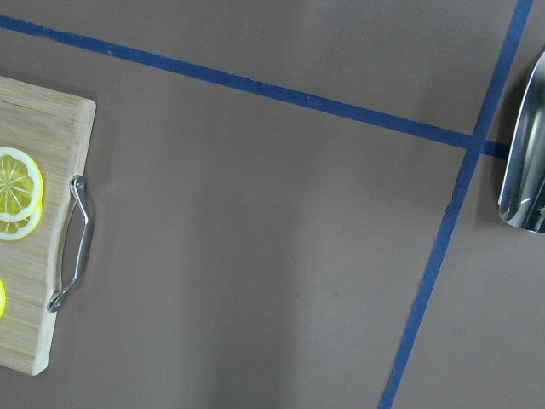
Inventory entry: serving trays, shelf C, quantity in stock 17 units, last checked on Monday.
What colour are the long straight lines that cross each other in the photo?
Blue
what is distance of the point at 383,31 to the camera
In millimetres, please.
281 millimeters
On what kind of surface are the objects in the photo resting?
The objects are resting on a plain grey surface marked with crossing lines.
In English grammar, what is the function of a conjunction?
A conjunction joins words, phrases or clauses together.
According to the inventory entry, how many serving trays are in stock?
The entry states that 17 units are in stock.
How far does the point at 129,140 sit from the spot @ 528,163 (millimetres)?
292 millimeters
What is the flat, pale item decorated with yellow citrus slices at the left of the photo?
A wooden tray or board with a metal handle
